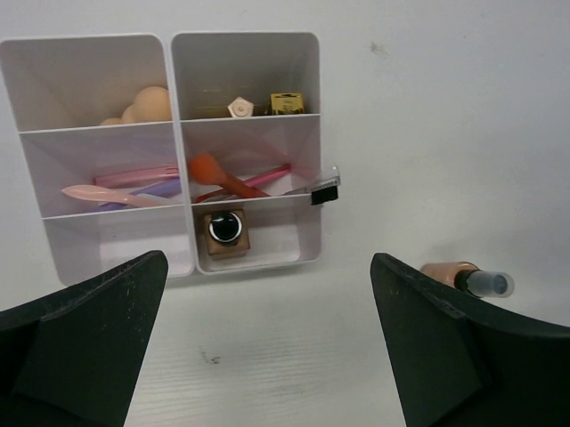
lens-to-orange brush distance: 23 cm.
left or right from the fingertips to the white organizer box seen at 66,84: Left.
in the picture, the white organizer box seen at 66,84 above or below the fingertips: Above.
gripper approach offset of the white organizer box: 14 cm.
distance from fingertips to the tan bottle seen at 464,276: 20 cm.
